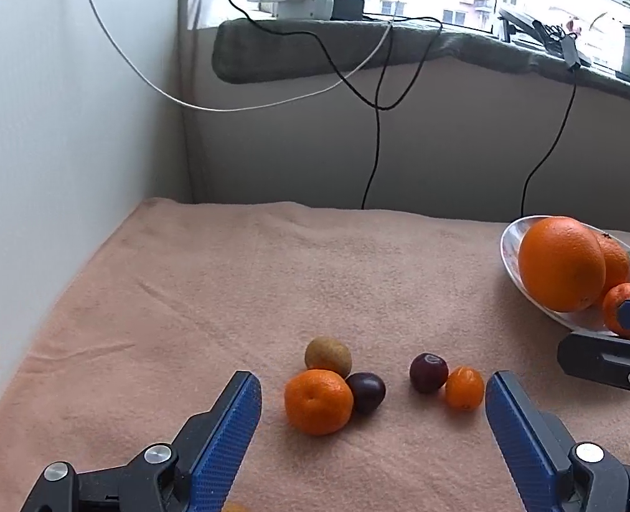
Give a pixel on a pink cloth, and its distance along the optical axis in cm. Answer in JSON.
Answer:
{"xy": [269, 286], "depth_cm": 30.1}

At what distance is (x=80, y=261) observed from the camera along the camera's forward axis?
0.306 metres

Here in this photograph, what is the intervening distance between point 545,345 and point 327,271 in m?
0.184

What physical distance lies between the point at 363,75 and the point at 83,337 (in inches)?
16.53

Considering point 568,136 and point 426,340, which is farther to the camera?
point 568,136

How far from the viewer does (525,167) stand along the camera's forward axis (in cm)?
48.4

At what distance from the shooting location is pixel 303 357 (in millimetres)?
246

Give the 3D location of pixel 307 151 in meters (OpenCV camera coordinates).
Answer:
(-0.012, -0.142, 0.511)

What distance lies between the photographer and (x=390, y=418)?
20.7 centimetres

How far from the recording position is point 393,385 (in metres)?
0.226

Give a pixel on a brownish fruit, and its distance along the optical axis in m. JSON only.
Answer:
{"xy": [327, 355], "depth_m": 0.222}

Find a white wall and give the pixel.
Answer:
(8, 142)

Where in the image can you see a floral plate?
[512,248]

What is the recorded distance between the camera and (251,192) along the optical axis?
556mm

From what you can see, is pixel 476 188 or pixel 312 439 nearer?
pixel 312 439

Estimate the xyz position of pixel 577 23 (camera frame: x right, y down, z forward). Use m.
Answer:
(0.807, -0.783, 0.856)

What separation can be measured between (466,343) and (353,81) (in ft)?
1.161

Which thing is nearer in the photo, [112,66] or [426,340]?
[426,340]

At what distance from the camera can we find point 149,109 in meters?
0.406

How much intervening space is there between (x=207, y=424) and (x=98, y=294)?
10.00 inches

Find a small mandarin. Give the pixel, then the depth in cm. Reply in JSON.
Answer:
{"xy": [464, 387], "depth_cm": 20.1}

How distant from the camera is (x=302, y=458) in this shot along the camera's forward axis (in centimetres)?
18.4
